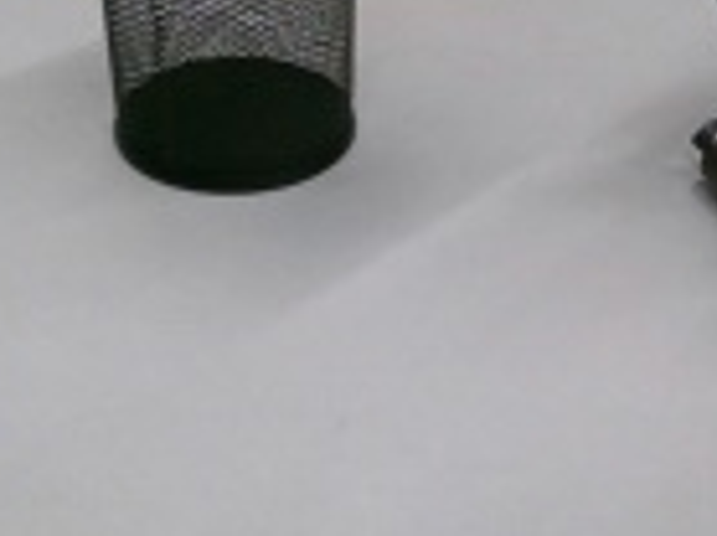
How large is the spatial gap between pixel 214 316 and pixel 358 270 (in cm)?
4.6

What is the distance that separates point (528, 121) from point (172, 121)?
0.132 metres

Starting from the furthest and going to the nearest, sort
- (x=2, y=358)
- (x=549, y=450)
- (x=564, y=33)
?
(x=564, y=33) → (x=2, y=358) → (x=549, y=450)

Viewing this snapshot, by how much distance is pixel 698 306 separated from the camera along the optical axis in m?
0.325

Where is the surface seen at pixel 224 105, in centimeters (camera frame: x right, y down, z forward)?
(-4.1, -5.0, 34.5)

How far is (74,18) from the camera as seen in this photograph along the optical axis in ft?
1.524

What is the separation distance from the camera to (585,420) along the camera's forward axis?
0.288 m

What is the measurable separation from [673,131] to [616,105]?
0.080 ft

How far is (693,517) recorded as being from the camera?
0.264 metres

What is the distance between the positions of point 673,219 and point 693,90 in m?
0.090

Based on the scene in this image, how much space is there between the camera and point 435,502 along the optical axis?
26.6 cm

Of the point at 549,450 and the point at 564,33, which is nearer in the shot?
the point at 549,450

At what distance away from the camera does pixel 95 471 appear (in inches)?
10.69

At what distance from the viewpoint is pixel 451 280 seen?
332 mm

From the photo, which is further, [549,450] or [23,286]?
[23,286]

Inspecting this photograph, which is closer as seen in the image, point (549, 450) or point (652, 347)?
point (549, 450)

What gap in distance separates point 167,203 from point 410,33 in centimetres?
14.9

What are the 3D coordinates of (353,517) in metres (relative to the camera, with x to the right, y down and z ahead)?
(-0.001, 0.058, 0.262)

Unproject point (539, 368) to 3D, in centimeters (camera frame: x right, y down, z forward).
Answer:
(4.9, 2.7, 30.3)

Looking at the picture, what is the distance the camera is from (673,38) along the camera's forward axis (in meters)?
0.460

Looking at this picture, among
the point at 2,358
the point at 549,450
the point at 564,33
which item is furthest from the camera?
the point at 564,33

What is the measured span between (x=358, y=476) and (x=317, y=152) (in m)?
0.132

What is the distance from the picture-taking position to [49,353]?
0.303 meters
